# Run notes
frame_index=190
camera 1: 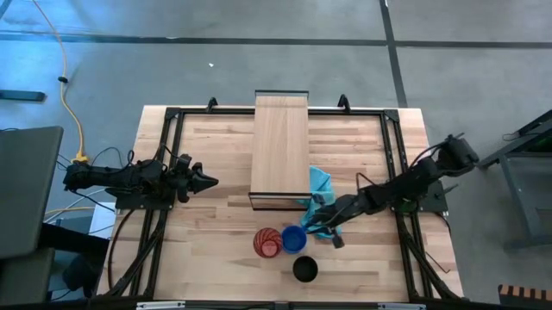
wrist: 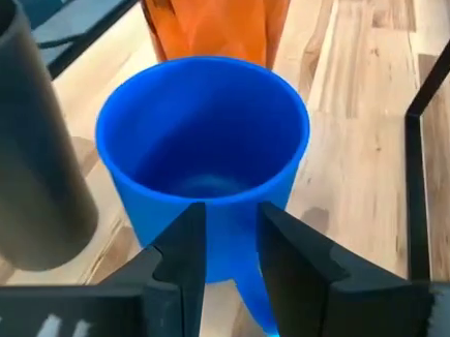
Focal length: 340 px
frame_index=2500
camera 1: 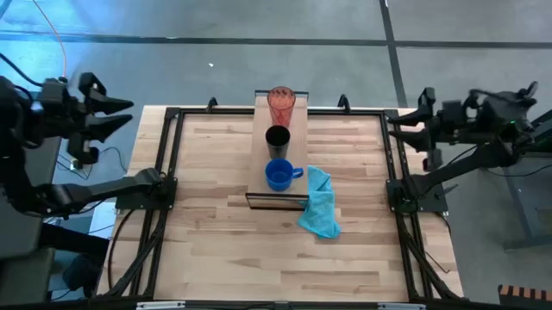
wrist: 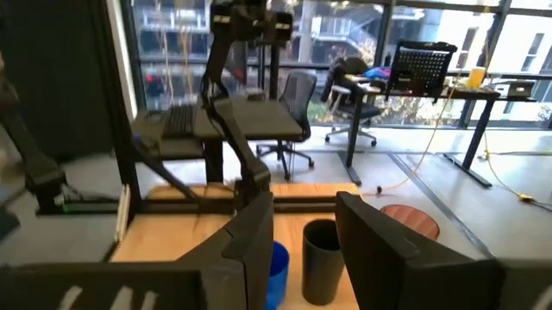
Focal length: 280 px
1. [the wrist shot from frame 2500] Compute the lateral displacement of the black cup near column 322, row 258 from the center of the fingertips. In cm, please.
right by 4.8 centimeters
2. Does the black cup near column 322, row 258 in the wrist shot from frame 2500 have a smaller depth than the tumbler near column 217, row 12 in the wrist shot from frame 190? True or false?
false
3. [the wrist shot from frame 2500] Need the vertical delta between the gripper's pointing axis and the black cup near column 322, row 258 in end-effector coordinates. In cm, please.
down by 22.8 centimeters
